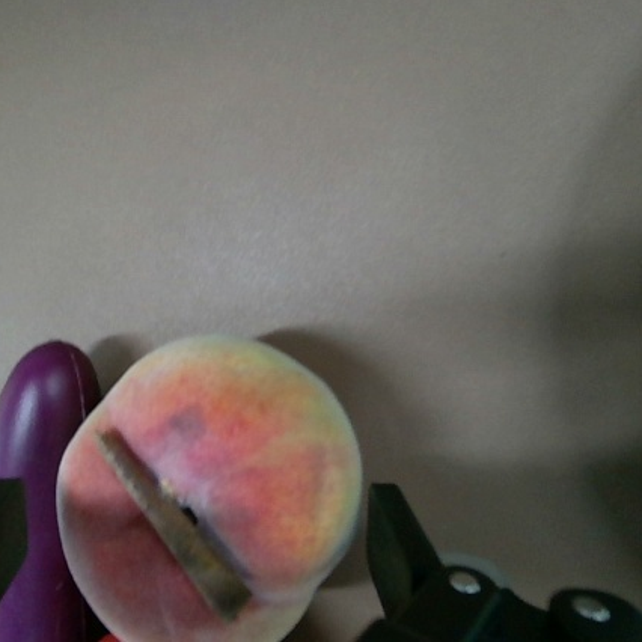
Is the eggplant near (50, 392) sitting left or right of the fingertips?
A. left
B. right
A.
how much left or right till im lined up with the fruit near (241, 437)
Right by 1.1 centimeters.
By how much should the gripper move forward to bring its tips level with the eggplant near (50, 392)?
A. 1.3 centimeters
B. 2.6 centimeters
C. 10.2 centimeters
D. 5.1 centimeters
A.
